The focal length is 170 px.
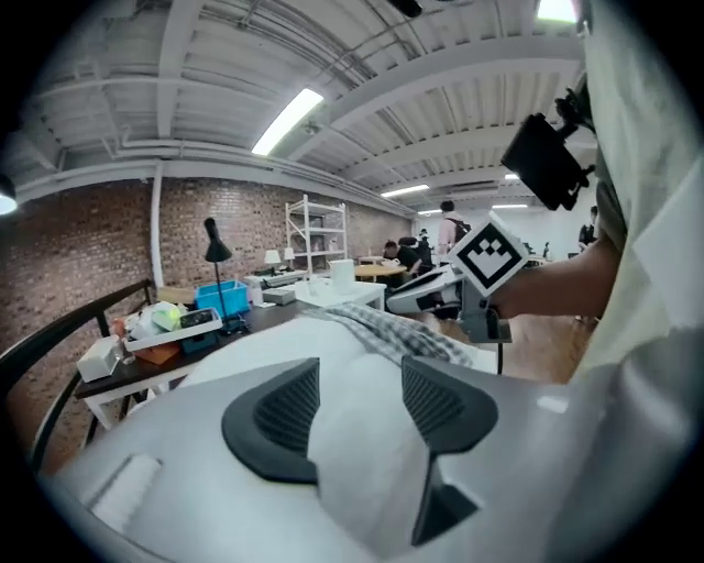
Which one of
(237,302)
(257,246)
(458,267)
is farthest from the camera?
(257,246)

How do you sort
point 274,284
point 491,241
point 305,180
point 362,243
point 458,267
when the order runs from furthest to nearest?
point 362,243 → point 305,180 → point 274,284 → point 458,267 → point 491,241

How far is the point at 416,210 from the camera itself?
573.4 cm

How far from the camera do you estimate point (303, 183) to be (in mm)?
3103

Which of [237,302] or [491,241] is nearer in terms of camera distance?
[491,241]

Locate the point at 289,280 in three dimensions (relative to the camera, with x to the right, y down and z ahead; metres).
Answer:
(-0.951, 0.046, 2.250)

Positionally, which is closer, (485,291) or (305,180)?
(485,291)

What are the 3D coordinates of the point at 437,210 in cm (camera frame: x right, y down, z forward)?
(285.3, -240.7, 540.2)

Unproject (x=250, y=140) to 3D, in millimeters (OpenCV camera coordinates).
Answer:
(-1694, -2180, 1914)

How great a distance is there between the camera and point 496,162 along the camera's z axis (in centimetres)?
277.2

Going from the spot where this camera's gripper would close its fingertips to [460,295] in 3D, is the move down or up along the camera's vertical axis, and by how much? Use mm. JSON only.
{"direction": "up", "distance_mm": 32}

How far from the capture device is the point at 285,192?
113.57 inches

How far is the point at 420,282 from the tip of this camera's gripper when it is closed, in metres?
0.19

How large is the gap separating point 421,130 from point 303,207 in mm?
2433

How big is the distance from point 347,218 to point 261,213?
220.6 cm

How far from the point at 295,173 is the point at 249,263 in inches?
74.01

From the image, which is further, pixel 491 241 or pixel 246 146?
pixel 246 146

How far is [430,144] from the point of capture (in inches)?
93.41

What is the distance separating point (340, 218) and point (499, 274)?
417.5 cm

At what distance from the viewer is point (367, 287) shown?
1.30 m

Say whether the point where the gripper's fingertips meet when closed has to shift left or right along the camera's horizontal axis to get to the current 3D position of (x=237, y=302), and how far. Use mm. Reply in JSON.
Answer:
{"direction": "left", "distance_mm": 705}

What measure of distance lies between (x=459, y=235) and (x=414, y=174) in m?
3.07

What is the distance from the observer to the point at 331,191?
3687 mm

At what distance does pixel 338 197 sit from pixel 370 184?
1358 millimetres

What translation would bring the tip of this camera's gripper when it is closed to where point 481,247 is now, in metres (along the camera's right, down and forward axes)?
(0.123, -0.085, 0.041)

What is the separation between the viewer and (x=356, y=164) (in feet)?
10.96

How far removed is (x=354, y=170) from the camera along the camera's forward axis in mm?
3438
